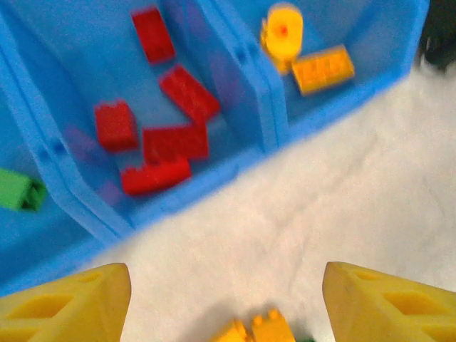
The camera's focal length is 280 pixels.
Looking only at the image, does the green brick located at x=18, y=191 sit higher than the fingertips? yes
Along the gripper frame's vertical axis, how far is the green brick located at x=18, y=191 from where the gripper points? down by 0.055 meters
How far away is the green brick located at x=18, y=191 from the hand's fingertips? ~0.248 meters
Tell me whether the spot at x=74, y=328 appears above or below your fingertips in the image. below
